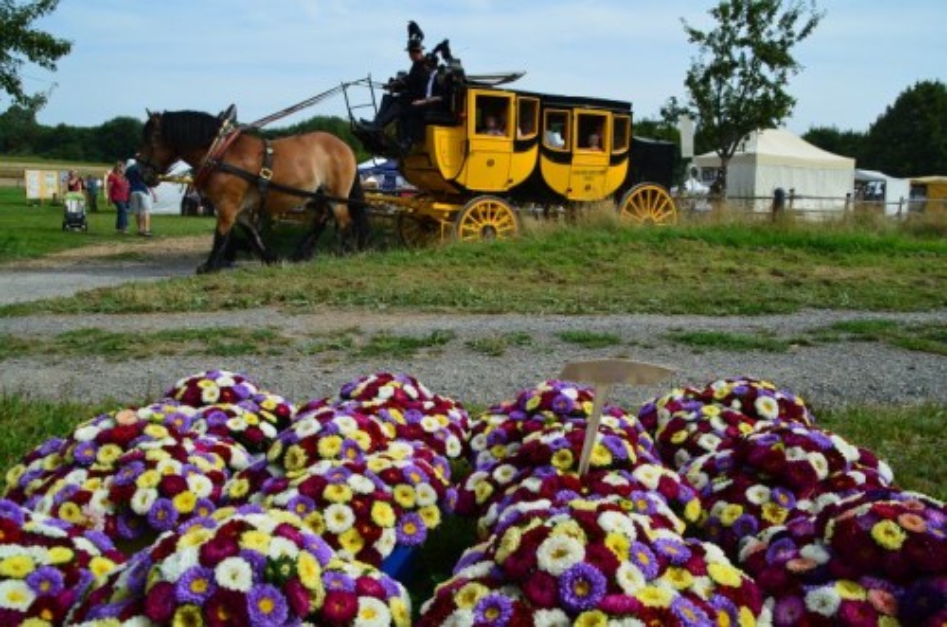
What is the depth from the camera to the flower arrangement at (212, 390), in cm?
341.6
